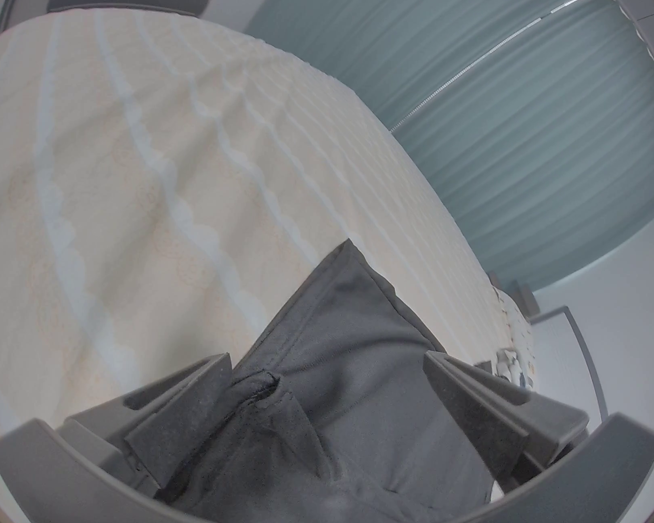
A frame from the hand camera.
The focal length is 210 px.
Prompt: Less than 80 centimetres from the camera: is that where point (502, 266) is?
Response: nope

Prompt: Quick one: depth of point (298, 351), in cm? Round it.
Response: 13 centimetres

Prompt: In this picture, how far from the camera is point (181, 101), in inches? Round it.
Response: 6 inches

